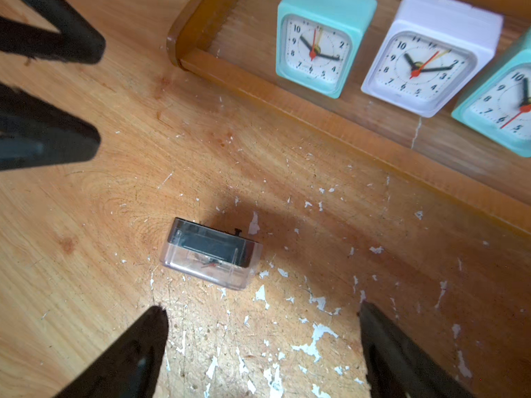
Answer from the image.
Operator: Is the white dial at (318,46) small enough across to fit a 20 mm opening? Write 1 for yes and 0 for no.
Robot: 0
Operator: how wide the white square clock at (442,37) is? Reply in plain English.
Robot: Best guess: 59 mm.
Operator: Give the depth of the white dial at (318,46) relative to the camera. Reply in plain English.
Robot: About 167 mm.
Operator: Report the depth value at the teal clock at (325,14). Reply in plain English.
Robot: Around 150 mm.
